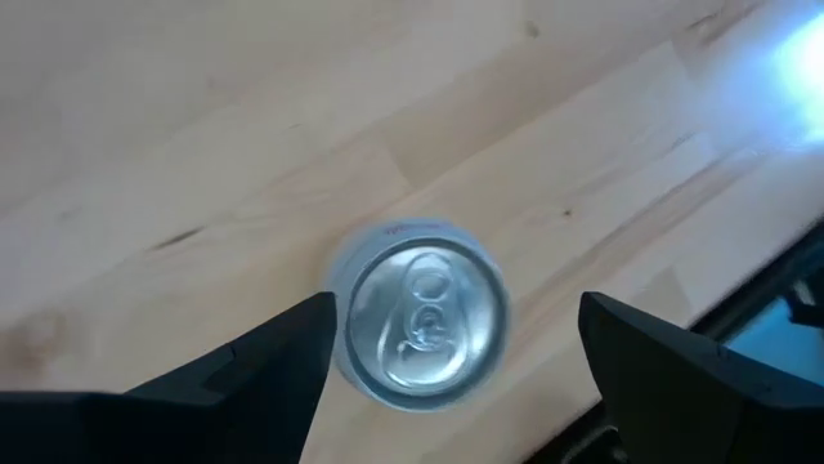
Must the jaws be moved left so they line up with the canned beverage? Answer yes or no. yes
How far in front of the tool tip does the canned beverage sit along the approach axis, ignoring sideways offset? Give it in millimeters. 19
